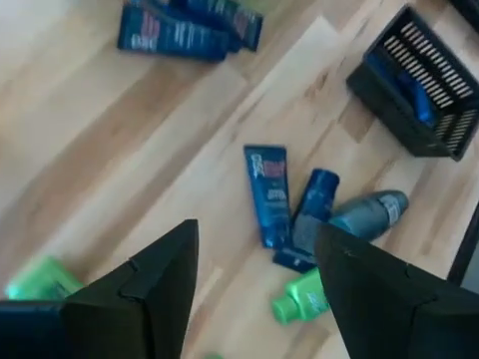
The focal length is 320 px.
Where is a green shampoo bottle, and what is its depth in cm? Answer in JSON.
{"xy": [302, 303], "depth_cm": 28.8}
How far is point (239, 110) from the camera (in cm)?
33.0
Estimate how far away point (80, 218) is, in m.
0.264
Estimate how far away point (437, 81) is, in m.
0.397
